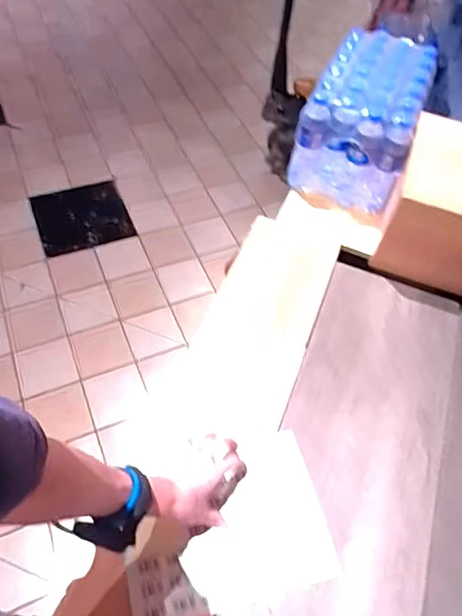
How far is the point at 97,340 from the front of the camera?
167.7cm

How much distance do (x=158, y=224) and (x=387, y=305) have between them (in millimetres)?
1269

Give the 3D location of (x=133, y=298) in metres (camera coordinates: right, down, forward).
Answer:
(-0.378, -0.038, 1.784)

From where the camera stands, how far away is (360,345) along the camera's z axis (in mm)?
895

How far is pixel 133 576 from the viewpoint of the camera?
64.2cm

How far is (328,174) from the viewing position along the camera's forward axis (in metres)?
1.08

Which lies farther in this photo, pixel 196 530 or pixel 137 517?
pixel 196 530

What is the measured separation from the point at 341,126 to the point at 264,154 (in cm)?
125.0

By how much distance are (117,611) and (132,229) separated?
1550 mm

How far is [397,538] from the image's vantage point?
691 millimetres

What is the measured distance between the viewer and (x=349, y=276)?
0.98m

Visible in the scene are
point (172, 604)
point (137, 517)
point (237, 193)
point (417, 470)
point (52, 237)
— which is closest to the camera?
point (137, 517)

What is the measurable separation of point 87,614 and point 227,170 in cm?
195.8

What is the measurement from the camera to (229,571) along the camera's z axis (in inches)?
26.04

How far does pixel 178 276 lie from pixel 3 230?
2.411 feet

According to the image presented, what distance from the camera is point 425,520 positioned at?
2.314 feet

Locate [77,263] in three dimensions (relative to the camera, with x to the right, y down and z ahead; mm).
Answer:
(-617, -178, 1853)

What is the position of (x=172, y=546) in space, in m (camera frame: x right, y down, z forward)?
(-0.085, 0.345, 0.666)

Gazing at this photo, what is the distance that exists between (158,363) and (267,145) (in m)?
1.15

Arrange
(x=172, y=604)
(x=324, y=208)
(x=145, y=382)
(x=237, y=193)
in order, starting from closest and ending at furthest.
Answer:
(x=172, y=604)
(x=324, y=208)
(x=145, y=382)
(x=237, y=193)

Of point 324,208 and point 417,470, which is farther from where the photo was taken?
point 324,208

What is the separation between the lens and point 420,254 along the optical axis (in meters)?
0.89
